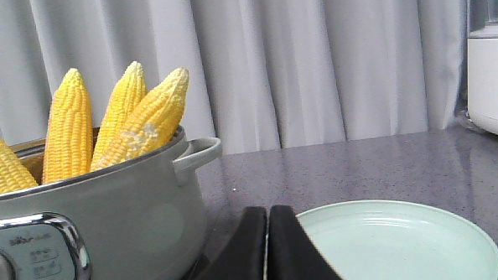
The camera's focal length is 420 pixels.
For alignment with the green plate at (403, 263), the direction of travel is right.
To be level with the green plate at (403, 263), the gripper must still advance 197 mm.
Going by the hand-eye camera, the hand must shift toward the green plate at (403, 263) down.
